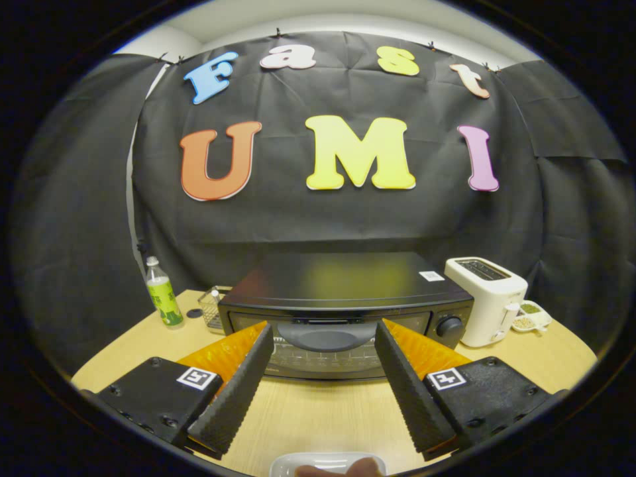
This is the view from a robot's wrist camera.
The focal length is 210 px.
Input: Relative to the camera, is the spot at [315, 274] farther off than the spot at [403, 206]? True or false?
Output: false
Input: Tell me how far into the scene the spot at [291, 158] sits, measured from the camera. In inches, please.
Output: 24.3 inches
Input: Need the closer of the spot at [368, 176] and the spot at [406, 349] to the camera.
Output: the spot at [406, 349]
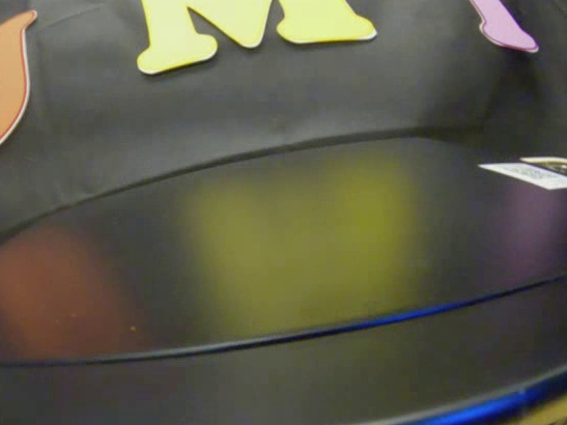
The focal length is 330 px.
Input: Tell me how far into the scene the spot at [153, 78] sits, measured from the camera. In inches, please.
Output: 15.7 inches
